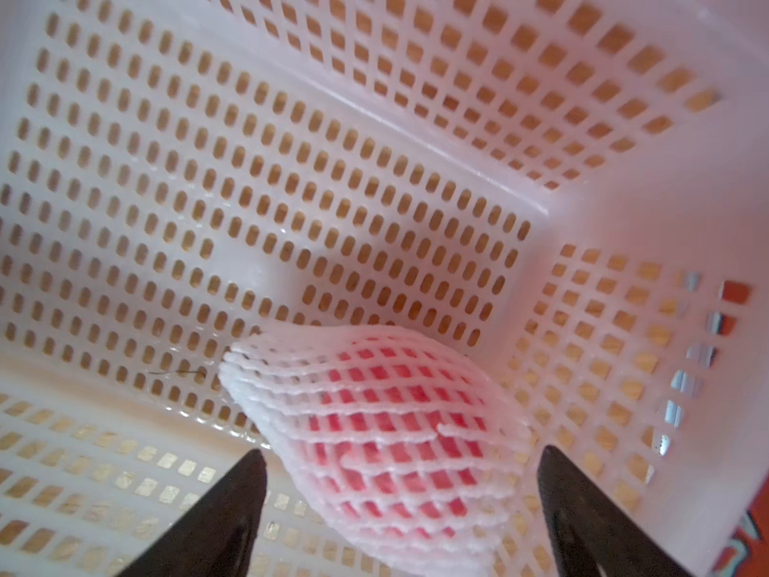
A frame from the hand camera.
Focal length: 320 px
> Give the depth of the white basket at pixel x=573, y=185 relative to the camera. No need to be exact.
~162 mm
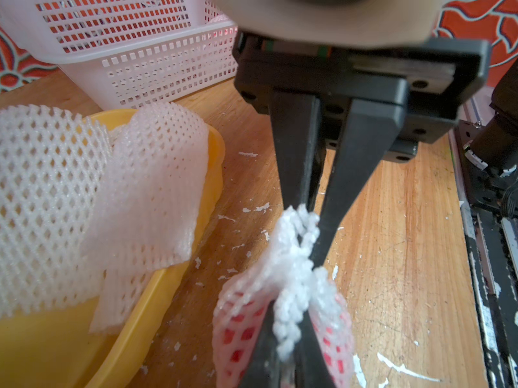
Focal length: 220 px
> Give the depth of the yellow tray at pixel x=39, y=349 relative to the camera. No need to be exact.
~171 mm
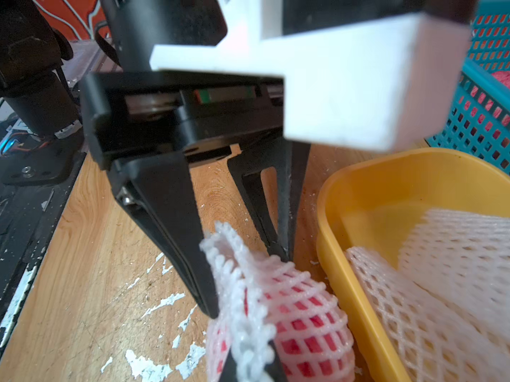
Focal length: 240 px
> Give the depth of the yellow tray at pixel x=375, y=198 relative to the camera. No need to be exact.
~240 mm
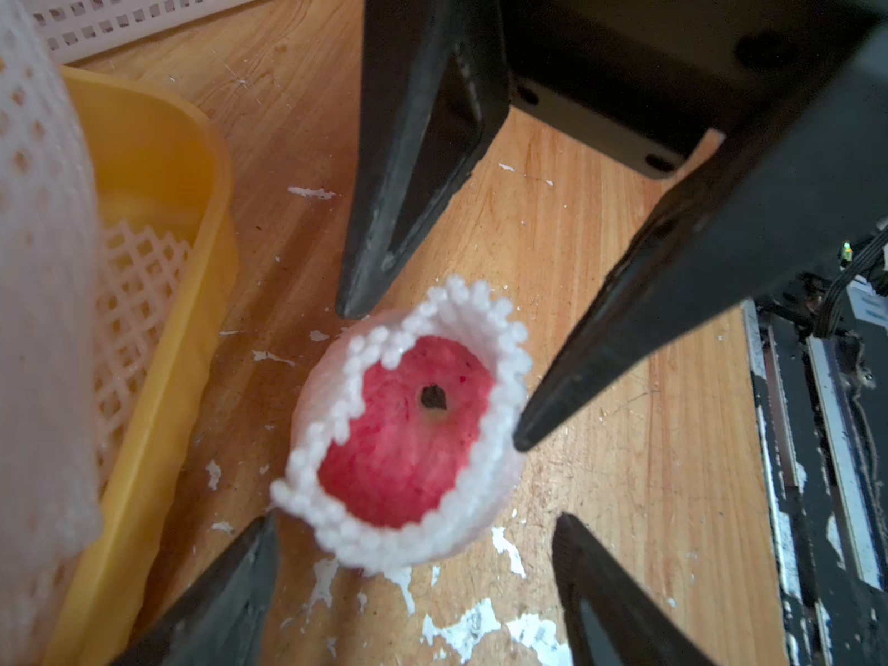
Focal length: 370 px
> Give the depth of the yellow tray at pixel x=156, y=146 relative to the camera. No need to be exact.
~173 mm
